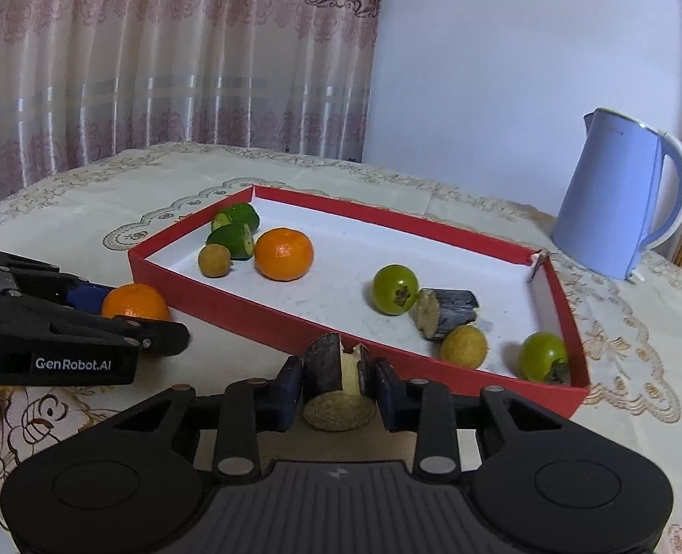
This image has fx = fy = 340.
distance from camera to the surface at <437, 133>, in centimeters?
113.4 cm.
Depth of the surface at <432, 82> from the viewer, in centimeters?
106.6 cm.
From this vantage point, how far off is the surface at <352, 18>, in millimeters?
1064 mm.
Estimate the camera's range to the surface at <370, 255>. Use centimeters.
31.6 cm.
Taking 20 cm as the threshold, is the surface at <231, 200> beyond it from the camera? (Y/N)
Y.
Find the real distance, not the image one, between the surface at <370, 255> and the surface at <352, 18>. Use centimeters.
124.2 cm.
